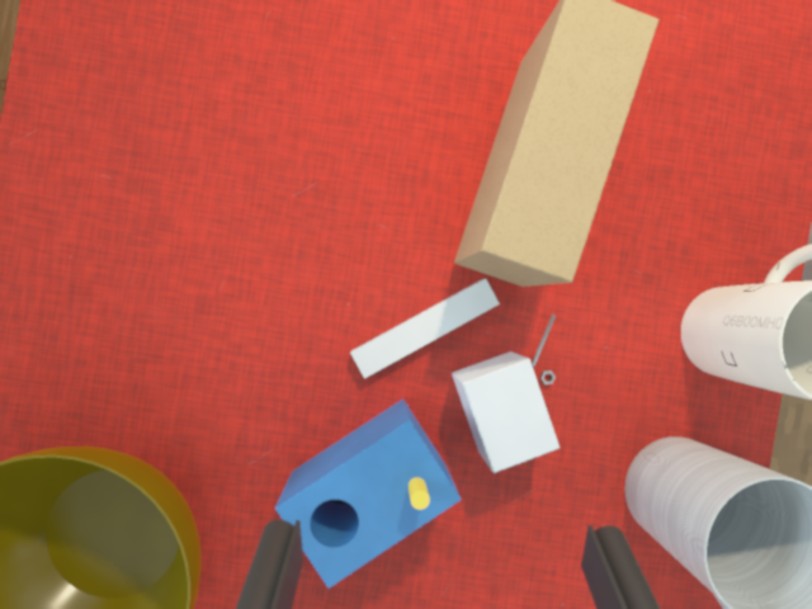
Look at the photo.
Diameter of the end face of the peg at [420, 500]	0.011 m
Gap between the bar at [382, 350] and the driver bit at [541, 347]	0.043 m
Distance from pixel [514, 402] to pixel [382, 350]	0.099 m
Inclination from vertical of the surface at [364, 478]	90 degrees
